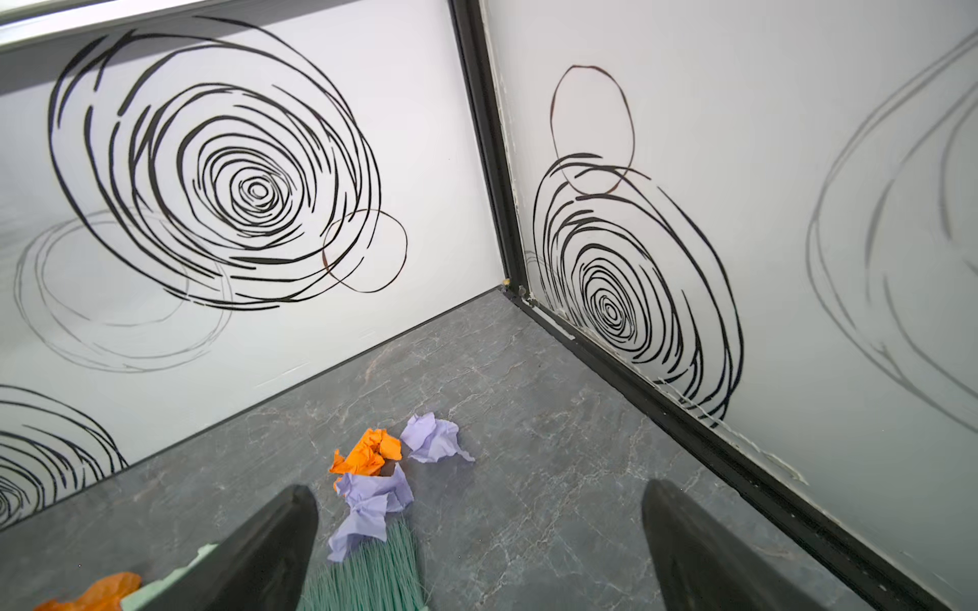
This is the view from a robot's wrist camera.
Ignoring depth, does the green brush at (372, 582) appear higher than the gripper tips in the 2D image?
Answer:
no
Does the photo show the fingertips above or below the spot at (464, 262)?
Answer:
below
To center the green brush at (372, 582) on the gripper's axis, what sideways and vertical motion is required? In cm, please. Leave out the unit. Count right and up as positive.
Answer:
(-7.8, -20.4)
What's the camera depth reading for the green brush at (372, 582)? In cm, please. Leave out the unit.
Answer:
25.8
